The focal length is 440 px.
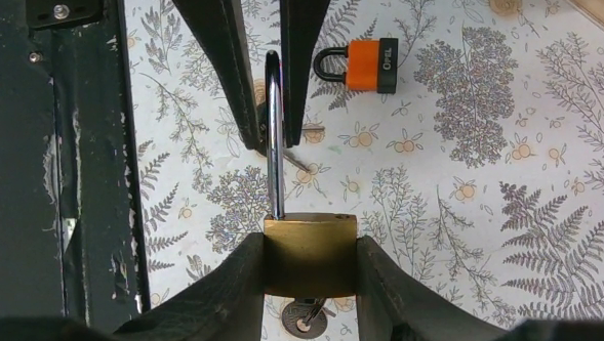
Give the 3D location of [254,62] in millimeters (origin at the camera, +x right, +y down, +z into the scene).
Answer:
(-42, -97, 406)

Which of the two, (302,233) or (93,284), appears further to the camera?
(93,284)

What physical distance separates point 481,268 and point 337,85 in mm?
194

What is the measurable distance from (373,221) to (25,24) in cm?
37.5

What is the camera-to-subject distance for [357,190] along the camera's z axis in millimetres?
366

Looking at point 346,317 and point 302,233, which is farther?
point 346,317

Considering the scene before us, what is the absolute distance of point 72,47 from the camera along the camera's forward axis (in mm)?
422

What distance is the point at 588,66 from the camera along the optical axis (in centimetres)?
38.1

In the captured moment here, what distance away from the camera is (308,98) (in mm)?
392

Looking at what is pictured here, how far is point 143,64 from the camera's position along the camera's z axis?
0.414 m

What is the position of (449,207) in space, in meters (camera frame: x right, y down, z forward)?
(0.120, 0.030, 0.356)

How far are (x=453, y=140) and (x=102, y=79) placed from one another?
317 millimetres

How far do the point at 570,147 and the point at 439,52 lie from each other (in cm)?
13.7

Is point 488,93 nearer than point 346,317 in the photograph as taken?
No

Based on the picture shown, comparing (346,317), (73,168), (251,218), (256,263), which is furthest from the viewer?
(73,168)

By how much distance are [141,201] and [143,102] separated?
0.296 ft

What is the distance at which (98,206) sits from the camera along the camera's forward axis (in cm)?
37.8

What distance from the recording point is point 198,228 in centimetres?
36.7

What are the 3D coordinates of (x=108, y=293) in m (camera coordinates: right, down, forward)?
(-0.157, 0.100, 0.357)

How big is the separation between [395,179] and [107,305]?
0.255 m

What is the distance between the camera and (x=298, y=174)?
373 millimetres

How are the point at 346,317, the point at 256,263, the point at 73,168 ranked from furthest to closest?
the point at 73,168
the point at 346,317
the point at 256,263

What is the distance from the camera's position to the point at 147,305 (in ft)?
1.160
